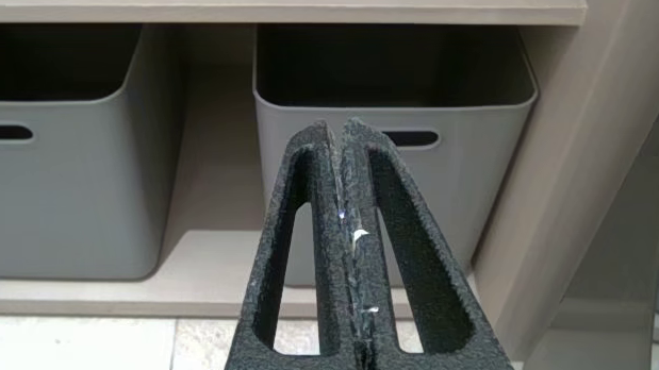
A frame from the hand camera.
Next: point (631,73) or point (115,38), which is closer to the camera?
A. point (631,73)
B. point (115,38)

A.

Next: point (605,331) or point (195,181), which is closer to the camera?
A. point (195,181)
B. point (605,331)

B.

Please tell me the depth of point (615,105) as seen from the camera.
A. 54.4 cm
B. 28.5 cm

A.

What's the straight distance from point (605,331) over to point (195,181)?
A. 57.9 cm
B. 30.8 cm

A.

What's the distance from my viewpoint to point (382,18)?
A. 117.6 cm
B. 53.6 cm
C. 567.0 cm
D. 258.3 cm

B.

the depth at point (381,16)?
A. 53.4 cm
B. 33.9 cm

A.

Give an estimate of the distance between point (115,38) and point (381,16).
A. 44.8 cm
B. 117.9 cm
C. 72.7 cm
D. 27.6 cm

A.

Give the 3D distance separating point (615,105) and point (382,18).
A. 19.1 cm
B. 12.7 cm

A.

